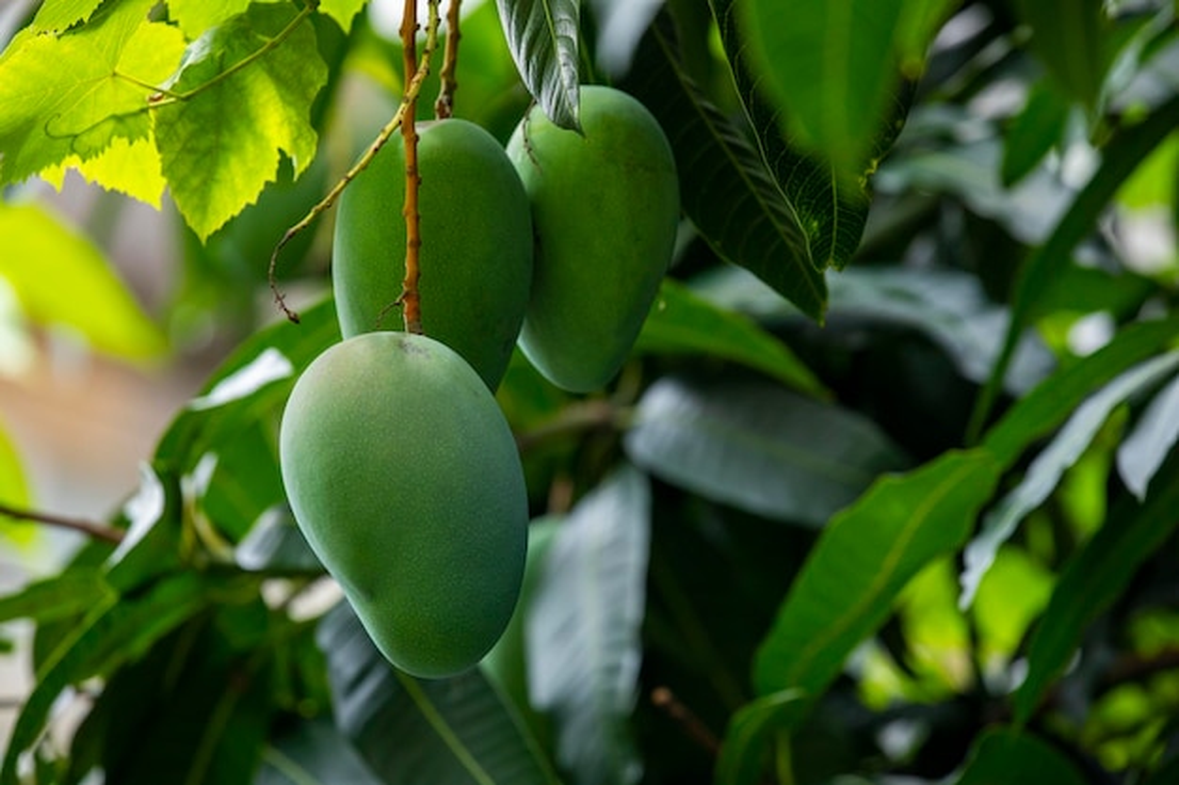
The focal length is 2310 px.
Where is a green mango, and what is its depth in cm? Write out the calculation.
Pixel: (407, 494)
Edges: (358, 336), (464, 667)
Size in pixels = √((464 − 358)² + (667 − 336)²) = 348 px
True size ≈ 11.2 cm
Depth = focal length × true size ÷ size in pixels = 2310 × 11.2 ÷ 348 = 74.3 cm
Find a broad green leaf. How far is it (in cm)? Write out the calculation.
Pixel: (726, 179)
Edges: (643, 40), (816, 319)
Size in pixels = √((816 − 643)² + (319 − 40)²) = 328 px
True size ≈ 13.2 cm
Depth = focal length × true size ÷ size in pixels = 2310 × 13.2 ÷ 328 = 93.0 cm
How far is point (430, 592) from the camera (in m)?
0.74
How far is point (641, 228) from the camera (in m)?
0.83
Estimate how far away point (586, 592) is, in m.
1.39
